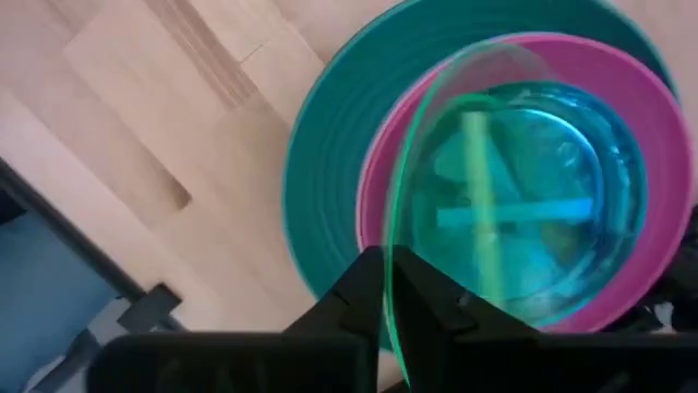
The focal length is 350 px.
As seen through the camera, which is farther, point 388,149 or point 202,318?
point 202,318

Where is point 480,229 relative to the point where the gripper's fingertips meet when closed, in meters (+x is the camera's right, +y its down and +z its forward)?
(0.057, -0.002, 0.075)

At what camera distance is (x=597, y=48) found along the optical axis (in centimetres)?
17.5

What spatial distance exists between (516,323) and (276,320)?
277mm

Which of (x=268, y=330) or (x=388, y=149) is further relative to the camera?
(x=268, y=330)

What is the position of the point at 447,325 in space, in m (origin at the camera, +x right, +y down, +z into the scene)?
(0.017, 0.022, 0.061)

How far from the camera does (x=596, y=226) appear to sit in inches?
8.08

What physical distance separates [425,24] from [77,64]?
23.1 centimetres

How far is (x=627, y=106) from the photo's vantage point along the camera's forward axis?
0.186m

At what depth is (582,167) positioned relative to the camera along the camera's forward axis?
20.0cm

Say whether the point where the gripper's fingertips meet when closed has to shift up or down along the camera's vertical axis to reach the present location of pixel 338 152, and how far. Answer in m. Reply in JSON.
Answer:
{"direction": "up", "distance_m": 0.048}

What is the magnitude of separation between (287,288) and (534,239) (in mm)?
194

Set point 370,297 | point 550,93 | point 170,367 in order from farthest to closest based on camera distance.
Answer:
point 550,93 > point 370,297 > point 170,367

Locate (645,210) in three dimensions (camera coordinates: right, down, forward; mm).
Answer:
(170, 7, 202)

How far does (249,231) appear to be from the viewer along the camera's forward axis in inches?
11.02

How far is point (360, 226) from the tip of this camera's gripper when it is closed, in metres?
0.099

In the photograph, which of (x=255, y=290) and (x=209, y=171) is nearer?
(x=209, y=171)

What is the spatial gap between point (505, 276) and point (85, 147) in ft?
0.971

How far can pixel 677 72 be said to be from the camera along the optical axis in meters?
0.255

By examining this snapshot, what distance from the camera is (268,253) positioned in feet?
0.940

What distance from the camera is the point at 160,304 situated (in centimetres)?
29.2

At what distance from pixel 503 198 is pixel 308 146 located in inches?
4.49

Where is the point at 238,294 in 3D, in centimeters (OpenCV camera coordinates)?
(-9.6, 8.1, 29.7)

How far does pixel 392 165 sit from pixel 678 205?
16.3cm

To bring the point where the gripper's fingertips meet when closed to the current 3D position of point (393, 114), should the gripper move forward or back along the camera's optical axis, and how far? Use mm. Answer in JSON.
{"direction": "forward", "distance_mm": 79}

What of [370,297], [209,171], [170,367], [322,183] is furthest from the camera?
[209,171]

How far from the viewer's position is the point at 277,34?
0.236 metres
